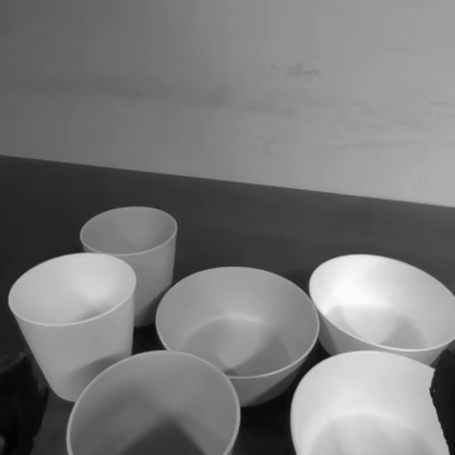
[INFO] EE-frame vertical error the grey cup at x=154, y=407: down: 0.117m
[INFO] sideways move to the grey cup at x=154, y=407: left: 0.048m
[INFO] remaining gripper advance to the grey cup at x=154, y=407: 0.089m
